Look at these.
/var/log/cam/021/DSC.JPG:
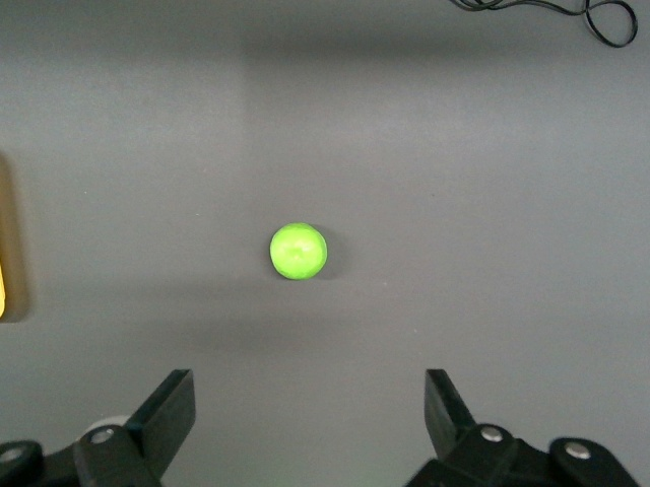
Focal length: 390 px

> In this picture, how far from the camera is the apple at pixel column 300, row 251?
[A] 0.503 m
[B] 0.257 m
[A]
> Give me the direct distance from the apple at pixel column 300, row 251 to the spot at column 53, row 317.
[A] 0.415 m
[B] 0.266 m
[A]
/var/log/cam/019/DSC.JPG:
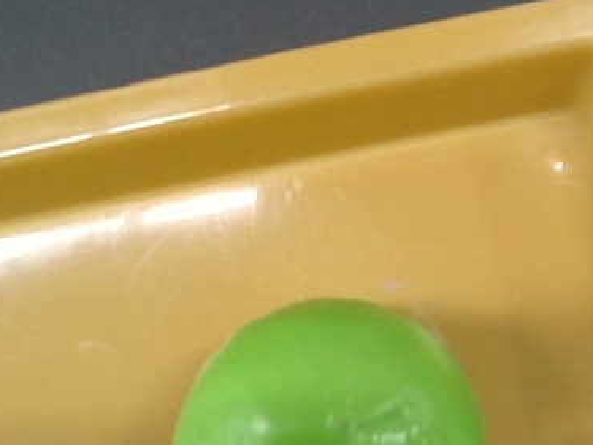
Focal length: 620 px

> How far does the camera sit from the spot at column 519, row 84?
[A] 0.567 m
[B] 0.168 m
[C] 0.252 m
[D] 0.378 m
[B]
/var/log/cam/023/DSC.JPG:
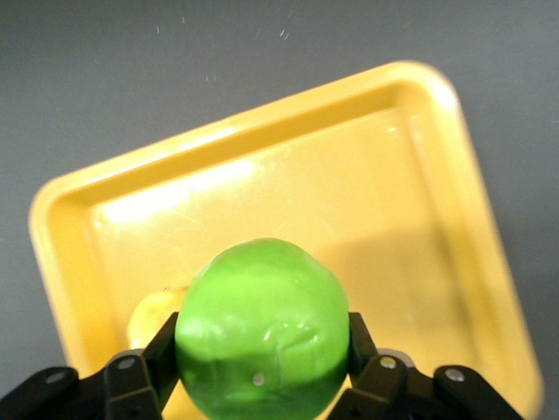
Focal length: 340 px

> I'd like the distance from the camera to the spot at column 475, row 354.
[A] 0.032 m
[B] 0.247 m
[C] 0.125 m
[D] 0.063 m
[B]
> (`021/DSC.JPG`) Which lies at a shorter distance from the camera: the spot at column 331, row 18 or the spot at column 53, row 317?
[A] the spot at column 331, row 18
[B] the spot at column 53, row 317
[A]
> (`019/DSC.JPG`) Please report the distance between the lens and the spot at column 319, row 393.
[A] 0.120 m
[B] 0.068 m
[A]
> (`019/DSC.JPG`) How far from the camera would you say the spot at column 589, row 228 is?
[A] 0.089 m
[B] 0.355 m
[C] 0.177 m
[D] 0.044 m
[C]
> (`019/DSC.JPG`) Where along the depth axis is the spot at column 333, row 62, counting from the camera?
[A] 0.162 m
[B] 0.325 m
[A]
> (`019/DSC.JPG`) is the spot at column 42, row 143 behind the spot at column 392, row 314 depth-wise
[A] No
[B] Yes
[B]
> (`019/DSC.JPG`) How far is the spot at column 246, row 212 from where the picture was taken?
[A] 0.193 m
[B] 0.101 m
[A]
